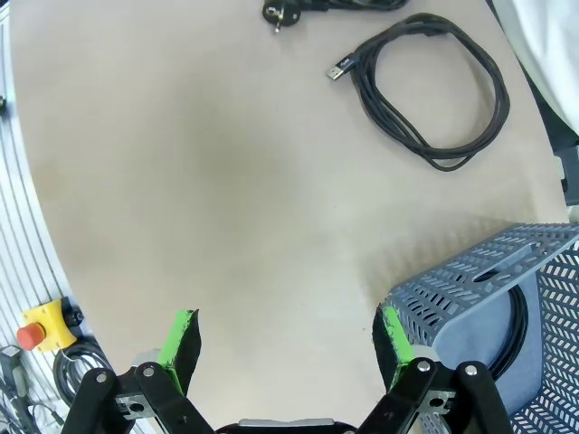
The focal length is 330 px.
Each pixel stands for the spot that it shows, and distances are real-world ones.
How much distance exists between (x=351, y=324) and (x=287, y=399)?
10.9cm

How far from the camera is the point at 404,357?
0.317 ft

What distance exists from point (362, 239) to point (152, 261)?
205 millimetres

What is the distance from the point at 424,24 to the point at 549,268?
307mm

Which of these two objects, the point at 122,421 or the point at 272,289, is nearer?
the point at 122,421

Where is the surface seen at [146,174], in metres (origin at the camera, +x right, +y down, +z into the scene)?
(-0.141, -0.048, 0.294)

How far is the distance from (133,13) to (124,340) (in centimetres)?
35.9

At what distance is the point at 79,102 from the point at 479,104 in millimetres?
436

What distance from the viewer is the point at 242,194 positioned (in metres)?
0.300

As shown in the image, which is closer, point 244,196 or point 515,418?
point 244,196

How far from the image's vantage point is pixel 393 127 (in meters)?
0.293

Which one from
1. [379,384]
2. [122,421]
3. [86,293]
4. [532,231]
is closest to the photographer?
[122,421]

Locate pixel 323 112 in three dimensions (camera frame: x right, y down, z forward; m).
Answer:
(0.030, -0.106, 0.299)

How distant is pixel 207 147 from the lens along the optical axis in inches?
11.62

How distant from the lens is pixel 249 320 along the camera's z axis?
1.016 ft

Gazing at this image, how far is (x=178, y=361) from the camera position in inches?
3.94

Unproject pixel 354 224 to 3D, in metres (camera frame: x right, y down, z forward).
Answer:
(0.059, 0.001, 0.308)

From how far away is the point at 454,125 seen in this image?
306 millimetres

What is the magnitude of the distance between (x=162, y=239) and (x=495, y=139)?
0.369 metres

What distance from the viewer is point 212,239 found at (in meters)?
0.301

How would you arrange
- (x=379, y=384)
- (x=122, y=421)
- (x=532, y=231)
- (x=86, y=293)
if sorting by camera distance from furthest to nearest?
1. (x=379, y=384)
2. (x=86, y=293)
3. (x=532, y=231)
4. (x=122, y=421)

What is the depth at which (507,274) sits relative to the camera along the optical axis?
0.698 ft
